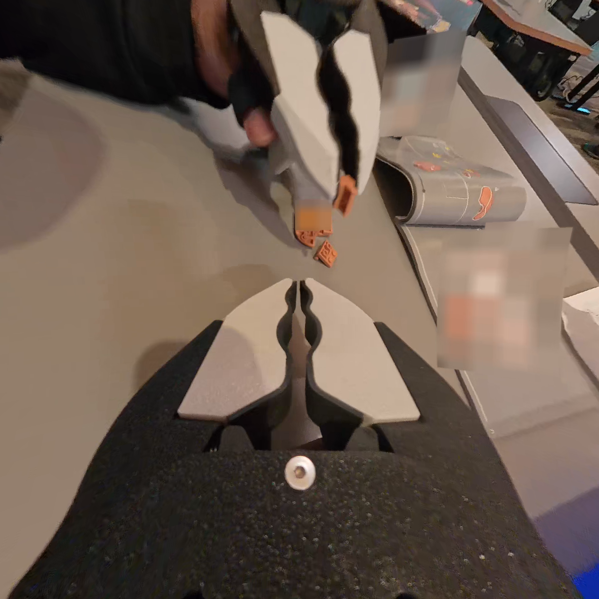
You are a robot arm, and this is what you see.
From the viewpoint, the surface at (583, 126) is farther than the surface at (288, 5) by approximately 3004 millimetres.
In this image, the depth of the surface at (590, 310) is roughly 240 millimetres.
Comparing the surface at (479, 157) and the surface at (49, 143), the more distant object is the surface at (479, 157).
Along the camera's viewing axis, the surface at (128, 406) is 65 millimetres out.
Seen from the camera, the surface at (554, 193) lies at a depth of 357 millimetres.
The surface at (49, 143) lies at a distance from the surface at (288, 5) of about 200 millimetres.
